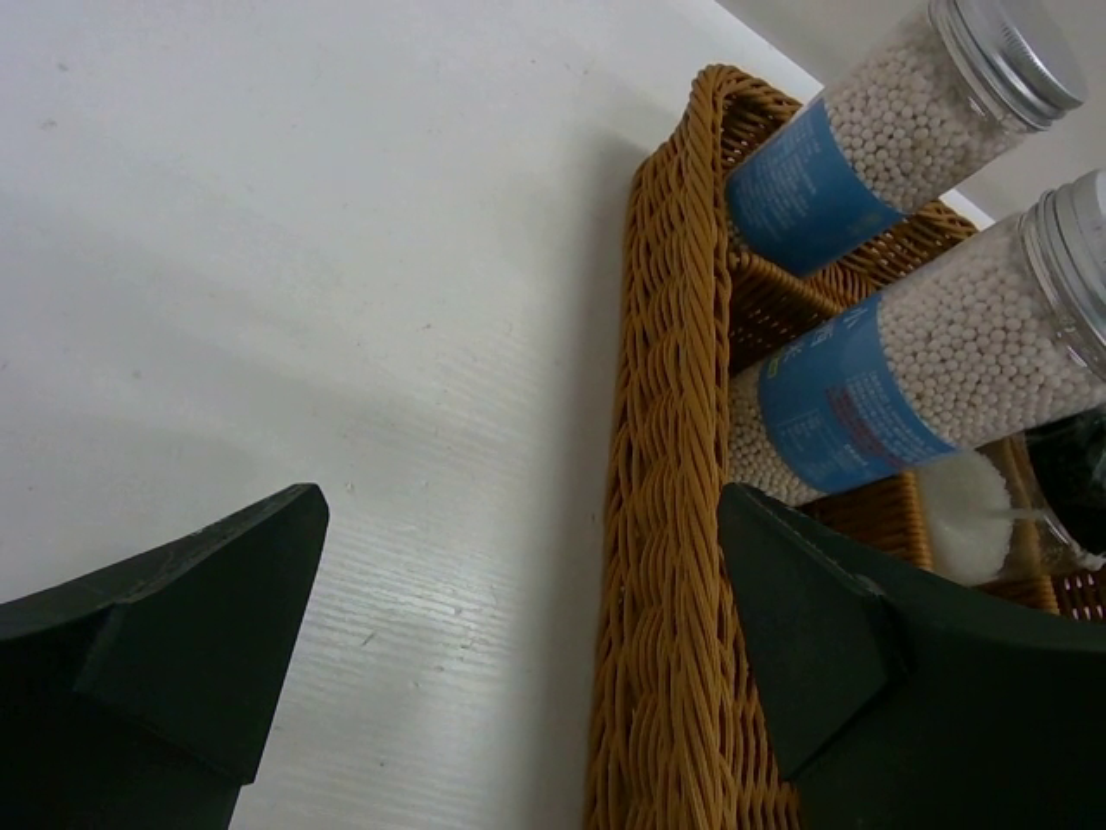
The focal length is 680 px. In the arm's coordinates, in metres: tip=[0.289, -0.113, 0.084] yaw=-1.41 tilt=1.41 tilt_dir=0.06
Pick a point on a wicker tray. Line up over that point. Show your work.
Wicker tray: pixel (681, 759)
Spot straight below the gripper: (401, 578)
Gap right in the image ~ 0.058 m
Gap up in the image ~ -0.051 m
Image right, in the arm's axes = (cos(yaw), sin(yaw)) = (cos(-1.41), sin(-1.41)) = (0.160, -0.987)
Image up, in the arm's axes = (-sin(yaw), cos(yaw)) = (0.987, 0.160)
Move = gap right * image right + gap up * image up = 0.058 * (0.160, -0.987) + (-0.051) * (0.987, 0.160) = (-0.041, -0.065) m
New position = tip + move = (0.289, -0.113) + (-0.041, -0.065) = (0.248, -0.178) m
Length of the move = sqrt((-0.041)**2 + (-0.065)**2) = 0.077 m
Already lined up (within 0.02 m)? 0.077 >= 0.02, so no
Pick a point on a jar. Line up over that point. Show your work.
Jar: pixel (973, 76)
Spot straight below the gripper: (401, 578)
Gap right in the image ~ 0.115 m
Gap up in the image ~ 0.136 m
Image right, in the arm's axes = (cos(yaw), sin(yaw)) = (cos(-1.41), sin(-1.41)) = (0.160, -0.987)
Image up, in the arm's axes = (-sin(yaw), cos(yaw)) = (0.987, 0.160)
Move = gap right * image right + gap up * image up = 0.115 * (0.160, -0.987) + 0.136 * (0.987, 0.160) = (0.153, -0.092) m
New position = tip + move = (0.289, -0.113) + (0.153, -0.092) = (0.442, -0.205) m
Length of the move = sqrt(0.153**2 + (-0.092)**2) = 0.179 m
Already lined up (within 0.02 m)? 0.179 >= 0.02, so no
